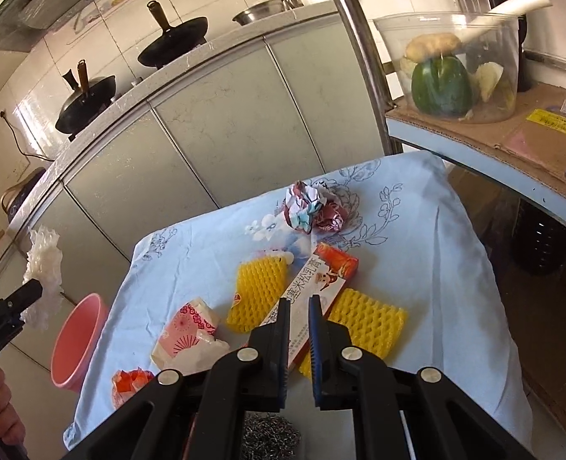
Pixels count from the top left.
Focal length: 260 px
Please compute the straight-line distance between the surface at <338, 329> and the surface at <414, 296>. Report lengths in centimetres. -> 12.6 cm.
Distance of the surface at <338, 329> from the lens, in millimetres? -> 93 mm.
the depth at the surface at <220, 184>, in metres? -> 0.832 m.
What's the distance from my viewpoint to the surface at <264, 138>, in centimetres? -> 80.5 cm.
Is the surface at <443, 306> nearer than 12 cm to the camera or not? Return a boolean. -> False
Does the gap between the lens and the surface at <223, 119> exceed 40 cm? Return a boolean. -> True
